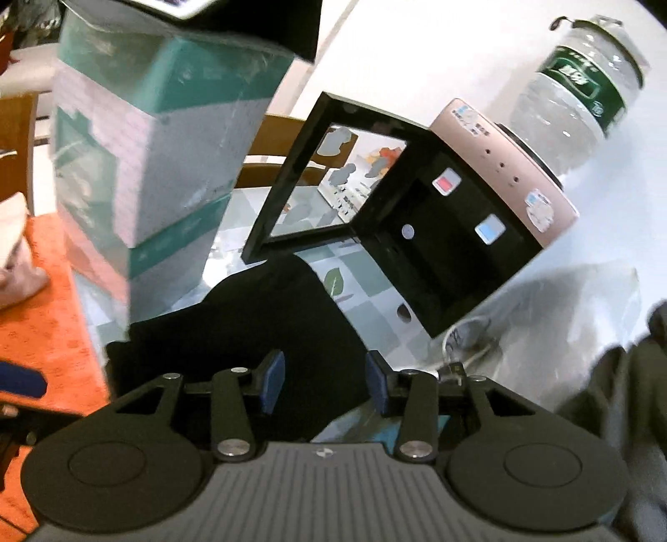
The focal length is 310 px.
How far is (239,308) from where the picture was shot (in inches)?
12.30

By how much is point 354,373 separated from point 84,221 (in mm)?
309

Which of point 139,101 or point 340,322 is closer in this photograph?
point 139,101

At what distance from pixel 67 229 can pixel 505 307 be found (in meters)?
0.69

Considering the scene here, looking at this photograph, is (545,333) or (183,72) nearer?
(183,72)

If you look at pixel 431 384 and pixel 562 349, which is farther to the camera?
pixel 562 349

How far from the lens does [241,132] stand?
218mm

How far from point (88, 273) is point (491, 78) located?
819mm

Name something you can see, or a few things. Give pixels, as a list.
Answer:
- bottle (583, 92)

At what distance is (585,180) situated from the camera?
0.41 m

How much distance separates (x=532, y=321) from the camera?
46.1 cm

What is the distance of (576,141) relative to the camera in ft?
1.10

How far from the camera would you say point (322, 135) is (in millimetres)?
318

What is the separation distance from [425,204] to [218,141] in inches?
15.81

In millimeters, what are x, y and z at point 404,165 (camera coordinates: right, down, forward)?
(128, -198, 484)

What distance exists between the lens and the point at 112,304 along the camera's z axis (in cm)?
25.2

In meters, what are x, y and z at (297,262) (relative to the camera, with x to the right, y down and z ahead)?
(-0.039, -0.026, 0.388)

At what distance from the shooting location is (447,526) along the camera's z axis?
0.03m
